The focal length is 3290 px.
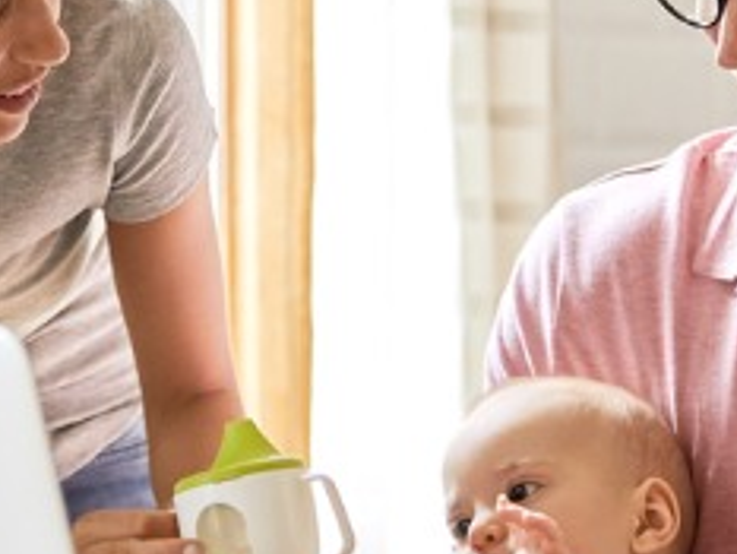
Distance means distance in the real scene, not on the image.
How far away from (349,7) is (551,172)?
313mm

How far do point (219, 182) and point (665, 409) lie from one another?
6.04 ft

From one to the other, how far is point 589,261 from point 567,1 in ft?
6.58

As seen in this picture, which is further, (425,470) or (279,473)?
(425,470)

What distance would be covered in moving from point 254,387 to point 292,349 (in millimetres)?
64

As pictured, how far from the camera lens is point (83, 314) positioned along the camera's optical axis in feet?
8.23

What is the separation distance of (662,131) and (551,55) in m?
0.22

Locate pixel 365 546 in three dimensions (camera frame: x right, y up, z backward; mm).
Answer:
(-4, -315, -3858)

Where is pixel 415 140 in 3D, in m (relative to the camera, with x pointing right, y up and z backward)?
(0.06, 0.16, -3.87)

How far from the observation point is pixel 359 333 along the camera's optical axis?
386 cm

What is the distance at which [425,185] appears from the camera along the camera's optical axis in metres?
3.87

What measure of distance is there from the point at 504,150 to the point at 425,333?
0.24m

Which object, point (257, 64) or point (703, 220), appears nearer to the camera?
point (703, 220)

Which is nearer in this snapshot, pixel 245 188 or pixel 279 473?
pixel 279 473

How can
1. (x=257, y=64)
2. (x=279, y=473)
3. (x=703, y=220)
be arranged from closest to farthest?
1. (x=279, y=473)
2. (x=703, y=220)
3. (x=257, y=64)

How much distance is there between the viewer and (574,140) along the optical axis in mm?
4100

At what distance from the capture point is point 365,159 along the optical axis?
385cm

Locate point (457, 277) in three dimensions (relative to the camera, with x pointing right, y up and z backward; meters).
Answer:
(0.10, 0.00, -3.84)

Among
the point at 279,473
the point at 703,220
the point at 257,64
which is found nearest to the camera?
the point at 279,473

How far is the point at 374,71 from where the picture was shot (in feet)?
12.6

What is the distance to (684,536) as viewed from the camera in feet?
6.56

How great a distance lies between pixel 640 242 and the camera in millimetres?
2108

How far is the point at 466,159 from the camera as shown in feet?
12.6
